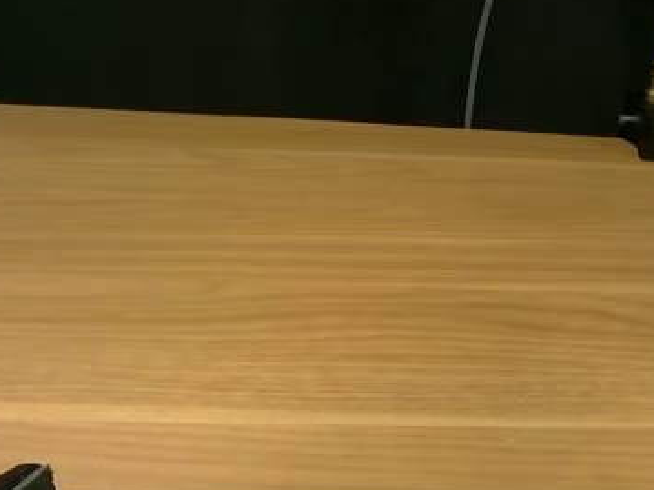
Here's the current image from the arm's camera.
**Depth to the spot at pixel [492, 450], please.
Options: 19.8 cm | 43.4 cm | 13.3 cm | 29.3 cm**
29.3 cm

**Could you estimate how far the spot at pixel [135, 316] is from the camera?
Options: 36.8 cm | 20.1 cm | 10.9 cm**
36.8 cm

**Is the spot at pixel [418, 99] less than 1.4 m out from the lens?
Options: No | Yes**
Yes

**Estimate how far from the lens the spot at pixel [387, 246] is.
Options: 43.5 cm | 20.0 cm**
43.5 cm

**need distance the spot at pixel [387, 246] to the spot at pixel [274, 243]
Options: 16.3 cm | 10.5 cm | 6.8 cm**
6.8 cm

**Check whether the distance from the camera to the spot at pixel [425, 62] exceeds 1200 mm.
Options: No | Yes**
No

